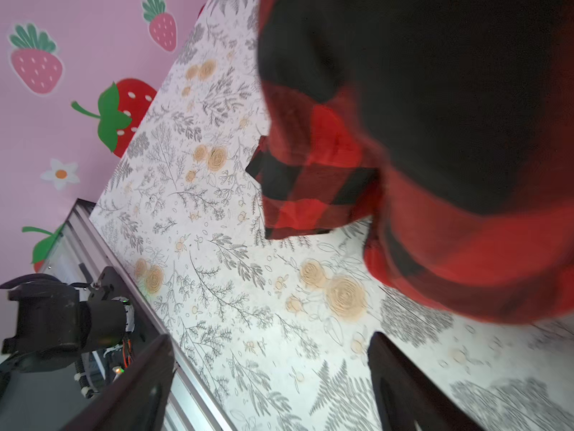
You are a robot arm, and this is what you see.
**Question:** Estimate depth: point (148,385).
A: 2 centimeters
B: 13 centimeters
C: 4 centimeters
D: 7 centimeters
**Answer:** D

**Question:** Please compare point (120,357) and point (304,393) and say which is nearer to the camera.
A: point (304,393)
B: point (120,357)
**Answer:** A

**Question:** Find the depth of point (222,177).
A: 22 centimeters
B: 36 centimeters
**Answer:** B

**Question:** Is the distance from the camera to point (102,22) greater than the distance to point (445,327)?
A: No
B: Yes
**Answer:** B

